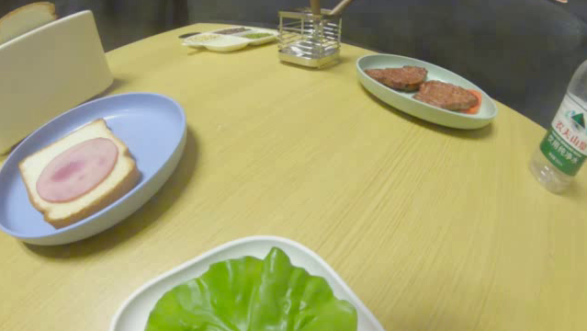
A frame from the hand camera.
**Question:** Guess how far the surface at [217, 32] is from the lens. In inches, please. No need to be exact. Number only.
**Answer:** 24

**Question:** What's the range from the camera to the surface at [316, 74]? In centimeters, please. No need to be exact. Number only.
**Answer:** 44

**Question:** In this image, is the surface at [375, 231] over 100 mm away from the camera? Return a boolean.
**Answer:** True

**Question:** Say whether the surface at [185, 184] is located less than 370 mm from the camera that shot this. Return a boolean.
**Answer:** True

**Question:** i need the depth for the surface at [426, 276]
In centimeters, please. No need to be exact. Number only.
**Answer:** 18

